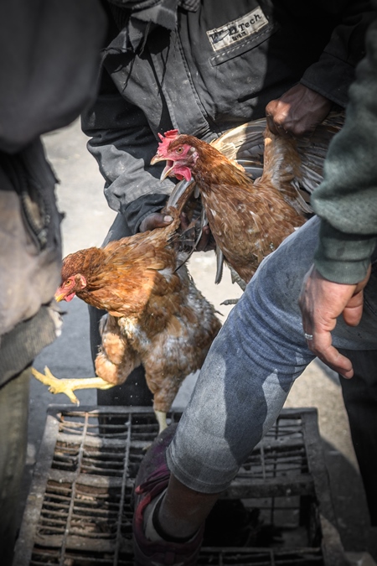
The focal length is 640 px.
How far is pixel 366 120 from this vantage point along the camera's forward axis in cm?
113

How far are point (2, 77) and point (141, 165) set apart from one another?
1594 mm

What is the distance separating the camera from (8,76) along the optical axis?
107 centimetres

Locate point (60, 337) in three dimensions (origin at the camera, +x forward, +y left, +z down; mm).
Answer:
(3809, 765, 326)

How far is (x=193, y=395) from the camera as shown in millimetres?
1729

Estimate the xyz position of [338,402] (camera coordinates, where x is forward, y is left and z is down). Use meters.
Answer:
(3.23, -0.76, 0.60)

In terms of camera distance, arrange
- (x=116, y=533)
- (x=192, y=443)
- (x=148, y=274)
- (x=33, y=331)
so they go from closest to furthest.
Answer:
(x=33, y=331) → (x=192, y=443) → (x=116, y=533) → (x=148, y=274)

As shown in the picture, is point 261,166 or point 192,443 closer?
point 192,443

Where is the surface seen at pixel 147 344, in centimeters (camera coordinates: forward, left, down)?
(259, 17, 25)

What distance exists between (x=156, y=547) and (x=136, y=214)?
131 cm

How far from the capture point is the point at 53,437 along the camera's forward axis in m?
2.49

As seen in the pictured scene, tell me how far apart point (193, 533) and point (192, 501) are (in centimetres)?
17

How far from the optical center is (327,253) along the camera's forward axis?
1280 millimetres

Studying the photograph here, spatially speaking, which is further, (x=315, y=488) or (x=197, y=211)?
(x=197, y=211)

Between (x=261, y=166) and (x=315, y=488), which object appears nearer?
(x=315, y=488)

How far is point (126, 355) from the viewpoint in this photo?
8.63 ft

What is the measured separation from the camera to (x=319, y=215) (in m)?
1.25

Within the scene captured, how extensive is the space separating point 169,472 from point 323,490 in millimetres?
557

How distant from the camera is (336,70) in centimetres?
204

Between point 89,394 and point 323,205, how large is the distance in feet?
7.87

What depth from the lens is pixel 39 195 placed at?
1279mm

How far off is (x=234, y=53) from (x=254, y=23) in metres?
0.11

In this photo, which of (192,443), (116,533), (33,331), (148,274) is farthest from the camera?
(148,274)
